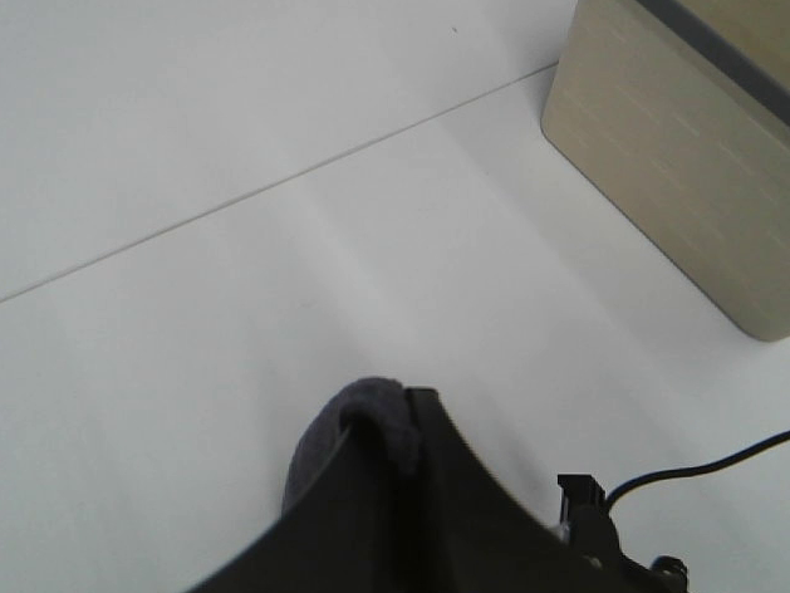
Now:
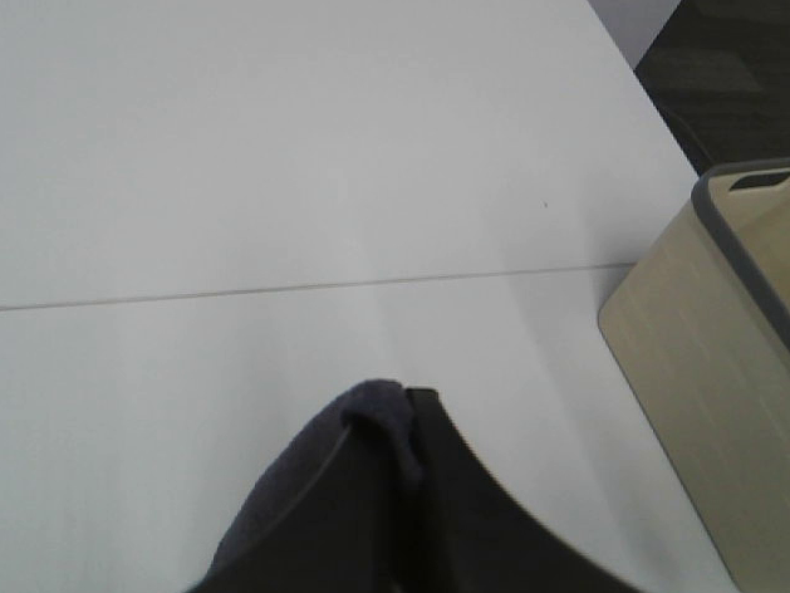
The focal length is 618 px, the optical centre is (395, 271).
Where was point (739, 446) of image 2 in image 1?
[710, 199]
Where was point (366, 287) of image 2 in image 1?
[295, 179]
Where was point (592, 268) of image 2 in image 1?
[522, 78]
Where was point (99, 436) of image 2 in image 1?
[77, 418]
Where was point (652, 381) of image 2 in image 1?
[611, 169]
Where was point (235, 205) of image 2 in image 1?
[127, 143]
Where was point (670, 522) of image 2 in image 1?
[665, 297]
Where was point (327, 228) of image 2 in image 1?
[233, 133]
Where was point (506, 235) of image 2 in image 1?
[423, 75]
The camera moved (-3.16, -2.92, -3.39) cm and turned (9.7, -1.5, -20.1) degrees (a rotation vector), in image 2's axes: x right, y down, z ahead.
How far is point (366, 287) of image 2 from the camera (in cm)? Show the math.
Match in image 1: (295, 179)
Lens distortion: small
With the camera's turn undone = (295, 179) rotated by (-9.7, 1.5, 20.1) degrees = (332, 257)
Disparity in x = 332 - 366 = -34 px
Pixels from centre = 332 - 395 = -63 px
Depth = (focal length × move right - pixels from centre × move ahead) / disparity = (618 × (-3.16) - (-63) × (-3.39)) / (-34) = (-1952.88 - 213.57) / (-34) = -2166.45 / (-34) = 63.7 cm
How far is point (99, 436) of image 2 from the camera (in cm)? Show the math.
Match in image 1: (77, 418)
Lens distortion: small
With the camera's turn undone = (77, 418) rotated by (-9.7, 1.5, 20.1) degrees = (35, 407)
Disparity in x = 35 - 99 = -64 px
Pixels from centre = 35 - 395 = -360 px
Depth = (focal length × move right - pixels from centre × move ahead) / disparity = (618 × (-3.16) - (-360) × (-3.39)) / (-64) = (-1952.88 - 1220.4) / (-64) = -3173.28 / (-64) = 49.6 cm
